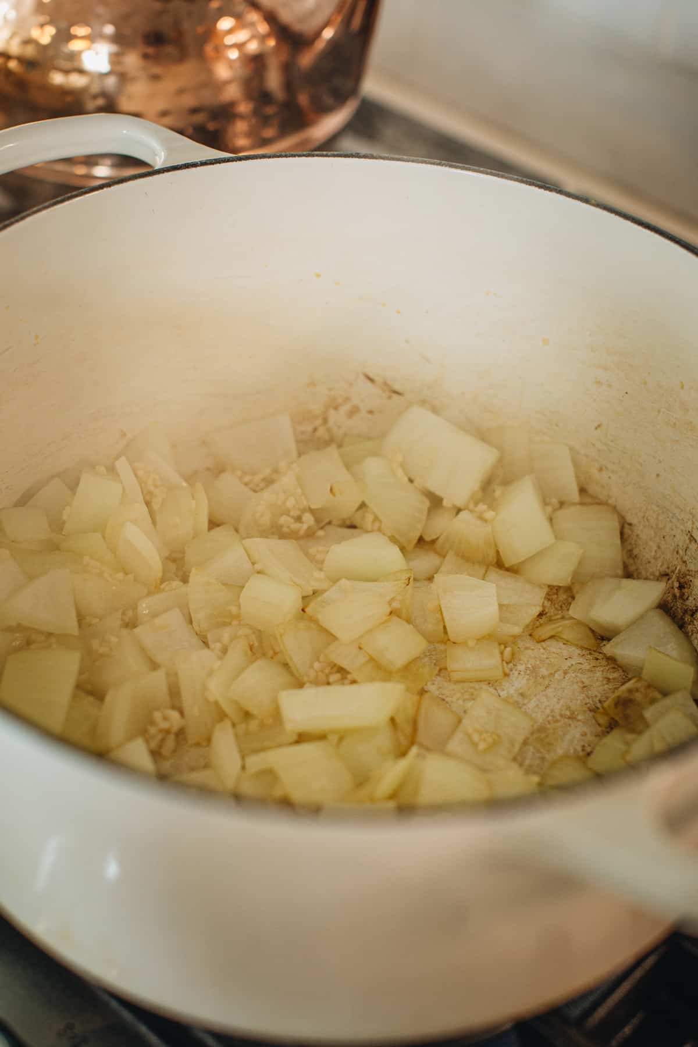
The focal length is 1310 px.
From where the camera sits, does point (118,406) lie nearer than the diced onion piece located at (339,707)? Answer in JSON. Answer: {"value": false}
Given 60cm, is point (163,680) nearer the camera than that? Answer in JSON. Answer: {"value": true}
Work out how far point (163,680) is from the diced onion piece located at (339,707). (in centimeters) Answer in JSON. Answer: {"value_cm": 5.6}
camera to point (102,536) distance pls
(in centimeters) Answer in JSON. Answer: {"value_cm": 40.5}
